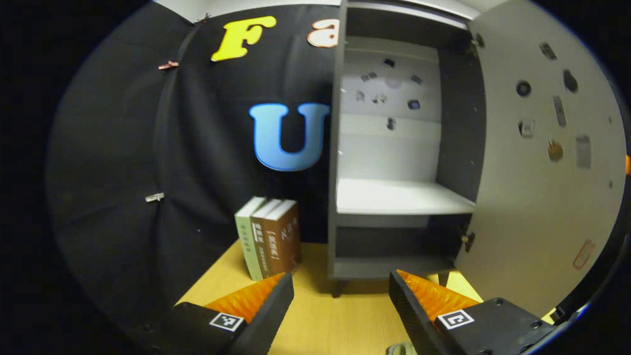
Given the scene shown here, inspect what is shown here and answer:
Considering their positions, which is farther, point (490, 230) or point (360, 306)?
point (360, 306)

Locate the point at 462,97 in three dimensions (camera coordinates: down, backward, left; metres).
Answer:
(-0.287, -0.434, -0.438)

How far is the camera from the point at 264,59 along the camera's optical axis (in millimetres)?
717

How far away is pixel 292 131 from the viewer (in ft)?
2.60

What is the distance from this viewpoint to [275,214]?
516 mm

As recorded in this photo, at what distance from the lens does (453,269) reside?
0.38 metres

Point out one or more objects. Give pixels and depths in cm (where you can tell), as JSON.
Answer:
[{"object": "wooden table", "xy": [327, 340]}, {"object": "grey cabinet", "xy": [399, 197], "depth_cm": 45.5}]

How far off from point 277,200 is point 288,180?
0.674ft

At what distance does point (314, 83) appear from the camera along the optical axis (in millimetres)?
748

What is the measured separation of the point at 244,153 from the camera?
2.654ft

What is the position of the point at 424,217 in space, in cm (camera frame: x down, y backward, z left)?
(17.4, -65.8, -41.1)

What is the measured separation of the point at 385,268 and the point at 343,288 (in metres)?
0.17

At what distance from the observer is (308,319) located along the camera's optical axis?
0.39 m

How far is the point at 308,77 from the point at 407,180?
0.62m

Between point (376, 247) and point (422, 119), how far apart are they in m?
0.53

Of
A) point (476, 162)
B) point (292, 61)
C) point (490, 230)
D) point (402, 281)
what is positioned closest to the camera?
point (402, 281)

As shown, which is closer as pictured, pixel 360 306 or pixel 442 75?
pixel 360 306

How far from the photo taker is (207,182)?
0.81 metres
